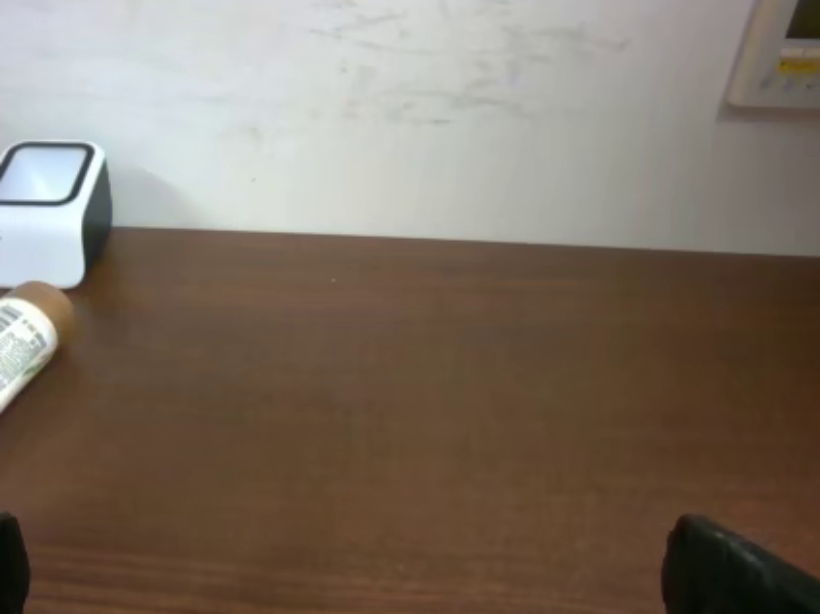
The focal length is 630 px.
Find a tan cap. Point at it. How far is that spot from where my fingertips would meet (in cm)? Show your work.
Where the fingertips would meet: pixel (334, 550), depth ~ 9.5 cm
Tan cap: pixel (33, 291), depth ~ 40.3 cm
Forward = object depth - fingertip depth = 40.3 - 9.5 = 30.8 cm
Right of the fingertips ~ -19.4 cm
Down from the fingertips ~ -5.3 cm
Straight-line distance = sqrt(forward**2 + right**2 + down**2) = sqrt(30.8**2 + (-19.4)**2 + (-5.3)**2) = 36.8 cm
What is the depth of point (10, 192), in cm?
50.2
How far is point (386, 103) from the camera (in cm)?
56.4
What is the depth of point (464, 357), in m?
0.446
